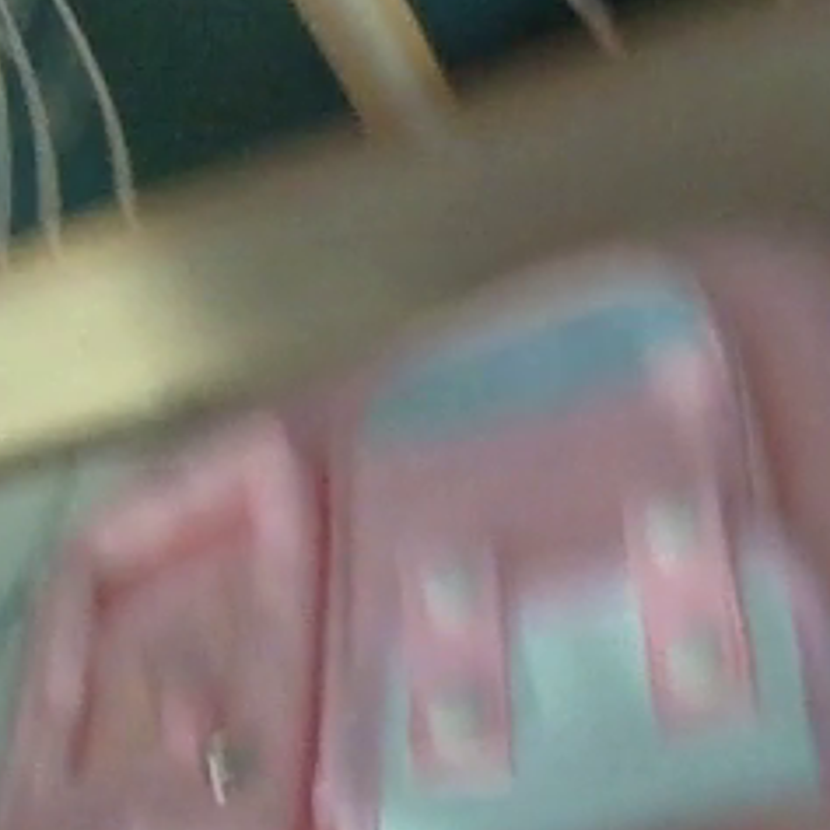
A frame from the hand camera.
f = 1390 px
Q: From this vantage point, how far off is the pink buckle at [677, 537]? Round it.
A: Roughly 0.32 m.
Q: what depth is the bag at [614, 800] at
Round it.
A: Close to 0.30 m.
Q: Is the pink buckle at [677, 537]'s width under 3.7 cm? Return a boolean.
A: true
